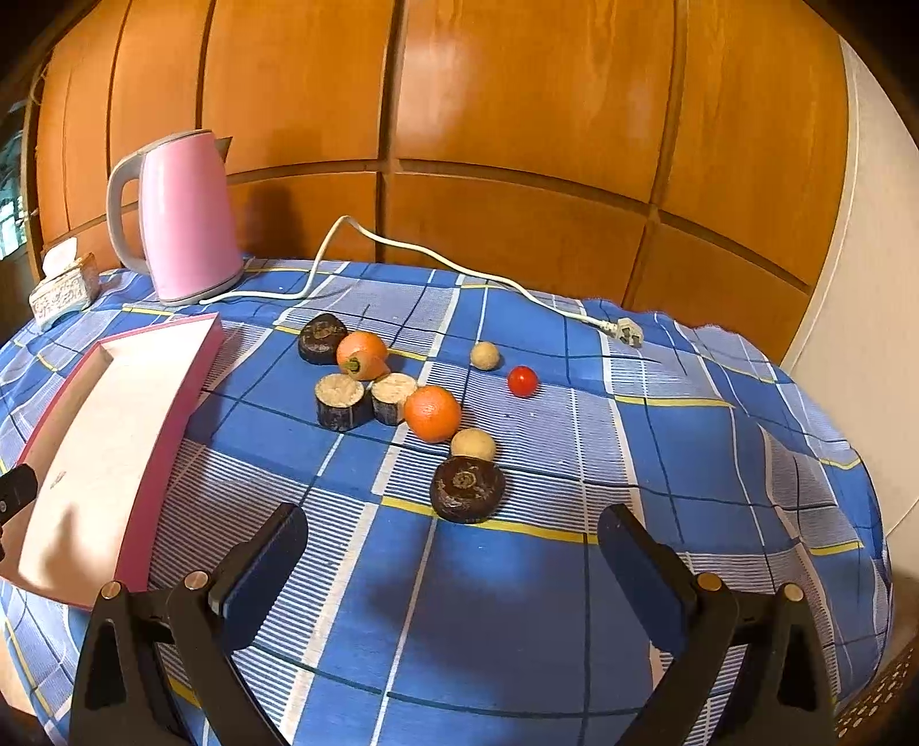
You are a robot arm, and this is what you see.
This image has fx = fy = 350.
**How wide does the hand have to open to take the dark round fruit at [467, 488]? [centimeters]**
3.9 cm

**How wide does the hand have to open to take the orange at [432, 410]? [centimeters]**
3.4 cm

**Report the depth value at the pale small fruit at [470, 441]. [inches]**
8.6 in

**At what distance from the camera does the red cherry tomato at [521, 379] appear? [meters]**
0.279 m

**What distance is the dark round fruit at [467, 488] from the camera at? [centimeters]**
18.8 cm

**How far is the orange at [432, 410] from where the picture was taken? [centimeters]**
22.2 cm

